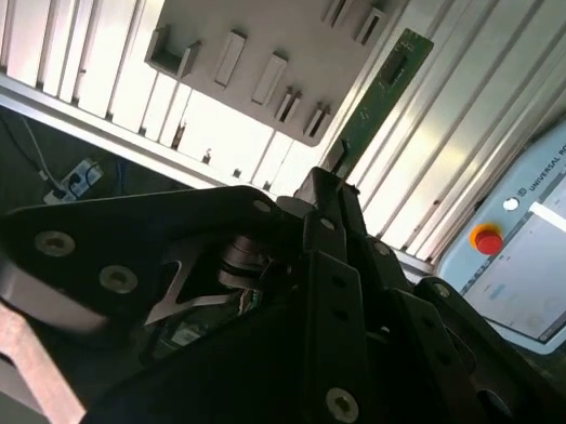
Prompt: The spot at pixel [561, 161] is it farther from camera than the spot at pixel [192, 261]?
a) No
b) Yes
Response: b

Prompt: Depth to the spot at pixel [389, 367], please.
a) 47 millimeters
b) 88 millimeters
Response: b

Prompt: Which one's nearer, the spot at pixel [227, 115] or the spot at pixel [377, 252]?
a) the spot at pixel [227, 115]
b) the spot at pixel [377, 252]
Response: b

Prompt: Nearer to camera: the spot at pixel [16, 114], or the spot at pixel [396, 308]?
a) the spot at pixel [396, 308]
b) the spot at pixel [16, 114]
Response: a

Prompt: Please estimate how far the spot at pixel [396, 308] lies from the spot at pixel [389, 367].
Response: 15 millimeters

